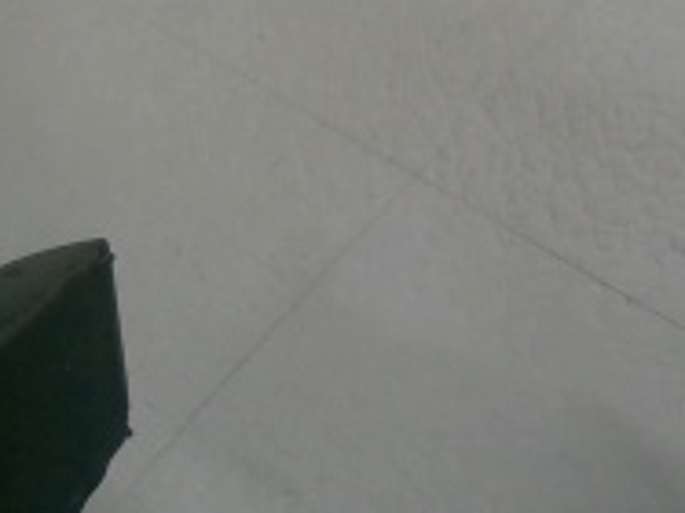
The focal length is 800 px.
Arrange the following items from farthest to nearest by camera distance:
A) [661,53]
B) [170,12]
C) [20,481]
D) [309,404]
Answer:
1. [170,12]
2. [661,53]
3. [309,404]
4. [20,481]

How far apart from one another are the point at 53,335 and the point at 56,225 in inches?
4.93

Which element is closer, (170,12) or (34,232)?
(34,232)

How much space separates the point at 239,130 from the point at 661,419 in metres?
0.12

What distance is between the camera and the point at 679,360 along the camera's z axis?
5.68 inches

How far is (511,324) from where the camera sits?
15.7 cm

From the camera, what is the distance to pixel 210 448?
0.16 metres

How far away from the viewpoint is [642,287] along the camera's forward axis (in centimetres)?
15.4

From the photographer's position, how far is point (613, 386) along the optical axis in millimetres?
145

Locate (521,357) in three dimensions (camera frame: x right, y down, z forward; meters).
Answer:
(0.035, 0.019, 0.153)

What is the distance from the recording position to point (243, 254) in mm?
181

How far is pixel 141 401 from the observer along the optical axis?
169mm

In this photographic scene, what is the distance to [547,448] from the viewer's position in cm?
14.3

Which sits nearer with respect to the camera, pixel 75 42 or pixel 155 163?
pixel 155 163

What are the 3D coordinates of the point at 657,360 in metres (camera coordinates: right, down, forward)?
(0.059, 0.020, 0.145)

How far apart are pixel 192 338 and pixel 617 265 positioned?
0.294 ft

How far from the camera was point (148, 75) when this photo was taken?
0.22 meters

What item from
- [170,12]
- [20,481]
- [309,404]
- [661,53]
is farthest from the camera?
[170,12]

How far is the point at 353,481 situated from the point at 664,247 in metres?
0.08

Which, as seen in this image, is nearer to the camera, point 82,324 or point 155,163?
point 82,324

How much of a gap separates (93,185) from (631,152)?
12.9cm

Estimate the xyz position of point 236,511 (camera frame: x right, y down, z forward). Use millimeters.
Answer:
(-19, 47, 152)
